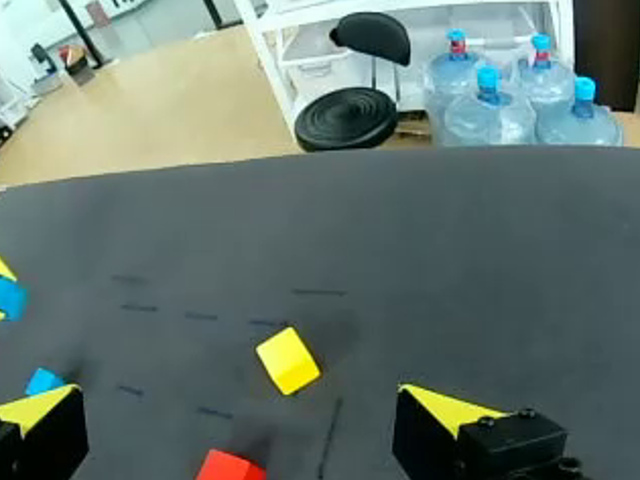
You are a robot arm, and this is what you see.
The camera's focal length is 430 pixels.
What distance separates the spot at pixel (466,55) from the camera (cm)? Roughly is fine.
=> 122
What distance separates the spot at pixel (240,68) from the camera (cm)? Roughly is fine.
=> 262
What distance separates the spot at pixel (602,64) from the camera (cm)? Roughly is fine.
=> 128
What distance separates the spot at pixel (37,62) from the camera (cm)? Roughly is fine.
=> 394
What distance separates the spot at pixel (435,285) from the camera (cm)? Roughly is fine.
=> 32
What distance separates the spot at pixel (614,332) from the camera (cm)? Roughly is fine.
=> 25
